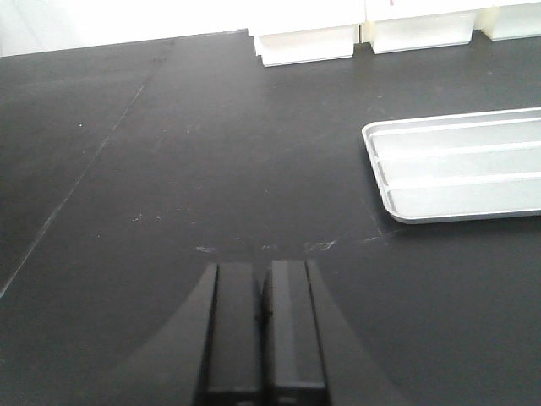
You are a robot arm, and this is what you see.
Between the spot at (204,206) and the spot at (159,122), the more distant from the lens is the spot at (159,122).
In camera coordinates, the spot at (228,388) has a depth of 7.3 cm.
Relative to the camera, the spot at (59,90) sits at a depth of 66.1 cm.
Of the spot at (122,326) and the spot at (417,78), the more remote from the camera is the spot at (417,78).
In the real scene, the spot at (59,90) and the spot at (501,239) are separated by 63.7 cm, point to point.
